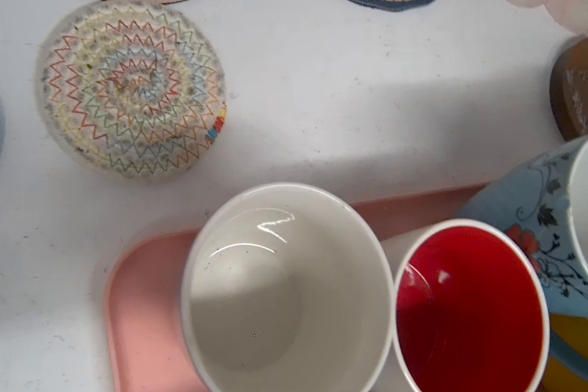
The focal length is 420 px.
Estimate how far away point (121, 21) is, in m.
0.250
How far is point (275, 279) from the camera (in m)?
0.244
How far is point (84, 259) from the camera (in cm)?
22.6
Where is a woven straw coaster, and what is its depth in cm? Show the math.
Position in the image: (131, 88)
Edge pixels: (38, 85), (223, 94)
Apparent span = √((223 - 38)² + (94 - 85)²) = 185 px
Real span ≈ 10.5 cm
Depth = focal length × real span / apparent span = 420 × 10.5 / 185 = 23.8 cm
